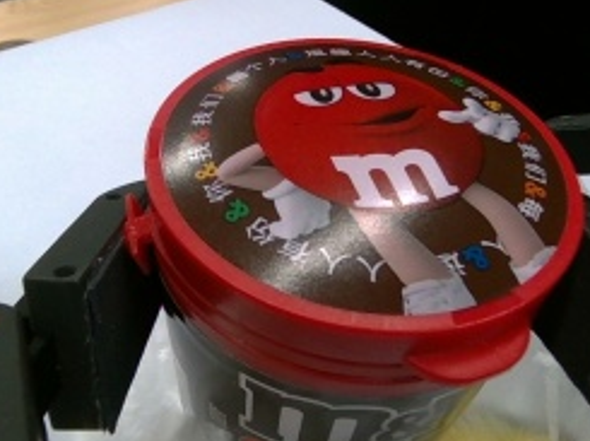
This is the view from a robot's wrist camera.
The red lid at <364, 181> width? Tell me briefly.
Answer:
The red lid at <364, 181> is roughly 2.4 inches across.
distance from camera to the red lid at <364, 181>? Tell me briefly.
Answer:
In camera coordinates, the red lid at <364, 181> has a depth of 3.1 inches.
